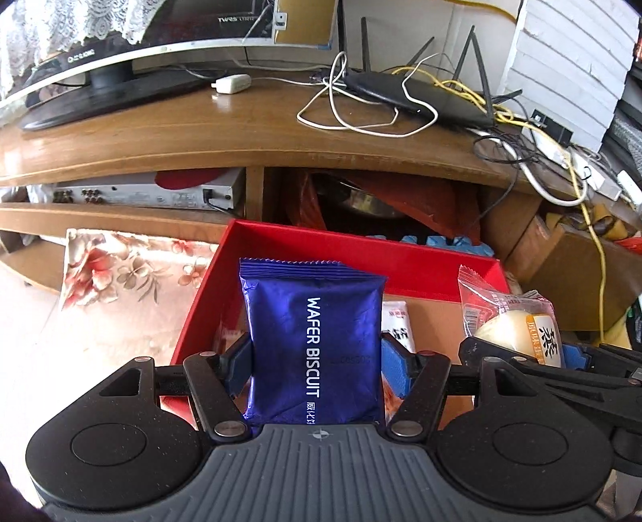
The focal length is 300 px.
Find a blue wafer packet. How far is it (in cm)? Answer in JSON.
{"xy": [315, 316], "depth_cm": 13.9}
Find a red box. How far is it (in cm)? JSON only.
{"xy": [424, 272], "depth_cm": 30.3}
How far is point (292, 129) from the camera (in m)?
0.30
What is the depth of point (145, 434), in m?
0.05
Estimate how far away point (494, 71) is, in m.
0.48
